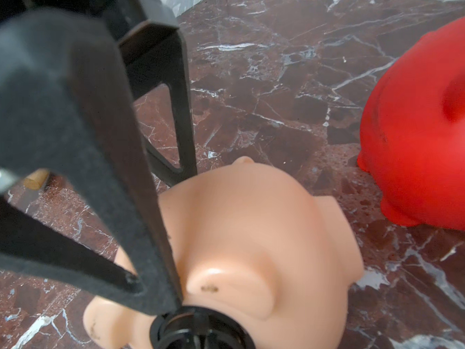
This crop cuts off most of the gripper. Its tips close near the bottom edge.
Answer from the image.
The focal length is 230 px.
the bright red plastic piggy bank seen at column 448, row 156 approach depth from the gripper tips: 4.8 cm
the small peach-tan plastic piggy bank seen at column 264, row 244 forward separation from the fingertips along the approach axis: 0.9 cm
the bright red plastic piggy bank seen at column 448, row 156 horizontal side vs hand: right
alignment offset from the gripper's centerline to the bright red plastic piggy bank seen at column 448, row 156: right by 11.9 cm / up by 5.8 cm
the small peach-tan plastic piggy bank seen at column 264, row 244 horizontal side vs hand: right
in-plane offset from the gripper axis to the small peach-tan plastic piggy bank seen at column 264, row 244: right by 2.4 cm / up by 3.7 cm
